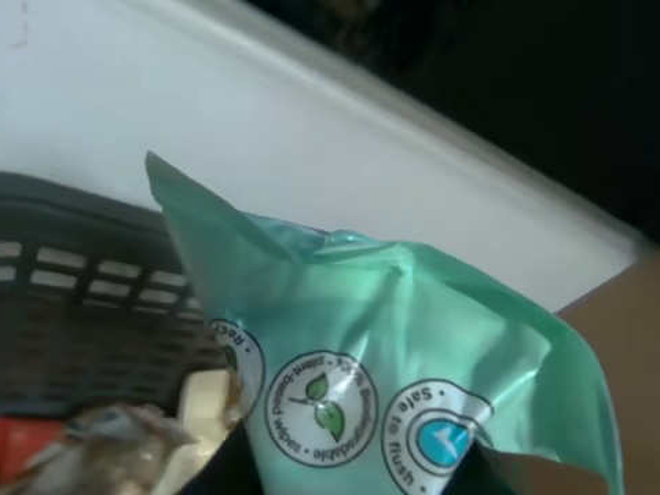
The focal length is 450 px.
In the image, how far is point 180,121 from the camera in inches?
14.63

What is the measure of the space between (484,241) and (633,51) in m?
0.279

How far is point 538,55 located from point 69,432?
60.1 centimetres

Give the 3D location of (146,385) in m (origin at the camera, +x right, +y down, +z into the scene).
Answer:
(-0.174, 0.131, 0.418)

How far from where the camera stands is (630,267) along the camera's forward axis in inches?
30.74

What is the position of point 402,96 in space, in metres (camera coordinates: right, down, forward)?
(0.074, -0.155, 0.462)

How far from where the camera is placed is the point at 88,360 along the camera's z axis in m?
0.368

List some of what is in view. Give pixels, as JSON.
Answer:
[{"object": "green packet", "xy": [382, 343]}]

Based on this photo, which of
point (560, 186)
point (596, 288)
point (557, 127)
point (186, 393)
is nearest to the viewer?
point (186, 393)

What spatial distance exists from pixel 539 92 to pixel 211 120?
1.293 feet

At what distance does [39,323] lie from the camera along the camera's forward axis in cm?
32.0

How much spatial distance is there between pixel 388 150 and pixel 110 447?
365 mm

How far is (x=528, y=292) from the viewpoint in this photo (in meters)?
0.776

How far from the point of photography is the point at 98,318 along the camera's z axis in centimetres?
33.5

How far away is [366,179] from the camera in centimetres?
47.9

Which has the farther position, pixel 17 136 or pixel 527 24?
pixel 527 24

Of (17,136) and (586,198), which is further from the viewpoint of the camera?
(586,198)

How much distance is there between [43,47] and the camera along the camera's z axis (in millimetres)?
303
